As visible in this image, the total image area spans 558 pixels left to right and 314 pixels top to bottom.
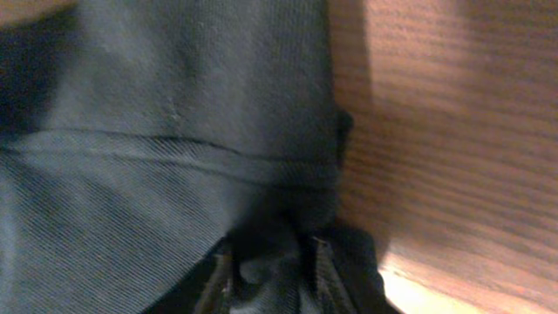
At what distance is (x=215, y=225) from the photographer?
11.4 cm

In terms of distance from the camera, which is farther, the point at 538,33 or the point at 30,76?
the point at 30,76

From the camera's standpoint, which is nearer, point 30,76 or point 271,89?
point 271,89

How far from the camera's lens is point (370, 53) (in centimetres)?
9.8

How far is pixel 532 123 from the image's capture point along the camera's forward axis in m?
0.088

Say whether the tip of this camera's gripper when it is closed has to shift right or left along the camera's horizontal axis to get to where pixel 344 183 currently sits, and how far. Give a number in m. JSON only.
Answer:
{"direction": "right", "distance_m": 0.026}

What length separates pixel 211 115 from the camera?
112mm

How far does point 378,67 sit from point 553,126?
0.182 ft

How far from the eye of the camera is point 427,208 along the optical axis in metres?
0.099

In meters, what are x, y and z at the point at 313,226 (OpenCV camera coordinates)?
(0.014, 0.027, 0.107)

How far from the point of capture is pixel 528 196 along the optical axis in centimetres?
9.1

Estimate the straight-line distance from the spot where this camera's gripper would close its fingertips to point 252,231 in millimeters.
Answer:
17

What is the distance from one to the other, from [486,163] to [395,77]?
0.041m

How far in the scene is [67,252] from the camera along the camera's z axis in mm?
124

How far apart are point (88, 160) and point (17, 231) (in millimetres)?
49

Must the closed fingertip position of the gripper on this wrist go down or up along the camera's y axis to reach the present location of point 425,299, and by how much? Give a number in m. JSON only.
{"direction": "down", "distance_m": 0.018}

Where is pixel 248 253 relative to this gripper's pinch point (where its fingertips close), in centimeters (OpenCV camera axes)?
(-1.0, 0.2, 1.1)

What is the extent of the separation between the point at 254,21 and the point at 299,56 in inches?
0.82

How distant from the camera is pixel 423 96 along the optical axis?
3.75 inches

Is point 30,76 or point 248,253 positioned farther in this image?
point 30,76

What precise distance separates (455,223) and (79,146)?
0.154 metres

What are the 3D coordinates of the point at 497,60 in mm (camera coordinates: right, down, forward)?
(69, -30, 88)

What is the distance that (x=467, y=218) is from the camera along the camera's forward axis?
9.6cm

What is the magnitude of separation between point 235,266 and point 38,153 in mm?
108

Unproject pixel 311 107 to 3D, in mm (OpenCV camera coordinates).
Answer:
(13, -17, 102)
